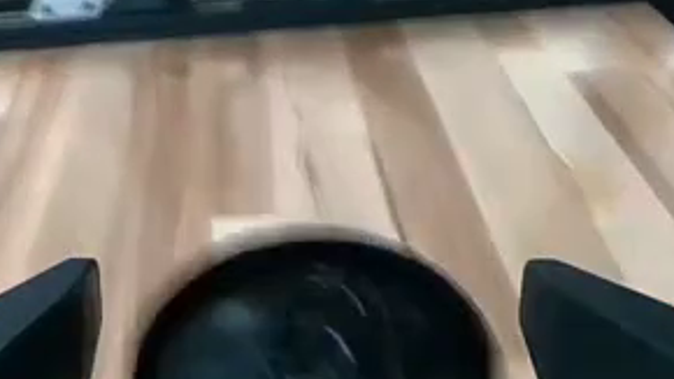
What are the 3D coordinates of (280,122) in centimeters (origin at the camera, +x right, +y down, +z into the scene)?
(-3.5, -4.0, 44.7)

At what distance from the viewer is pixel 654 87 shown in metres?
0.48

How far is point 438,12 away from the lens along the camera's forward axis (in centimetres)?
55.3

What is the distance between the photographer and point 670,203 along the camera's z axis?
1.270 feet

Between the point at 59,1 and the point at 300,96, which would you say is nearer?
the point at 300,96

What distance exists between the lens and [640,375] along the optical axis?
85 millimetres

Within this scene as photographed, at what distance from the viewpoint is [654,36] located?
530 millimetres

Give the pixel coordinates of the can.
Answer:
[312,368]

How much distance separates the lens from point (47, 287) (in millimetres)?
90

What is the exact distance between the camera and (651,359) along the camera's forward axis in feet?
0.27

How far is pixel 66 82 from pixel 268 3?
15.4 centimetres

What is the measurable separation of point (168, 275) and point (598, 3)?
39.0 centimetres

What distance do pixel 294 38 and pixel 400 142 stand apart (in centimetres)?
14.6

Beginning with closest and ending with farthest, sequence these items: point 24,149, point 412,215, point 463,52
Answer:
point 412,215 < point 24,149 < point 463,52

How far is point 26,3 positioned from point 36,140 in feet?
0.57

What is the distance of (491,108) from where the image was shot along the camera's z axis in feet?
1.51

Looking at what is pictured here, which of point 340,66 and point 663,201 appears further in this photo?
point 340,66

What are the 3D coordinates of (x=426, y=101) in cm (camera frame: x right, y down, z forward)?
(5.3, -5.4, 46.5)
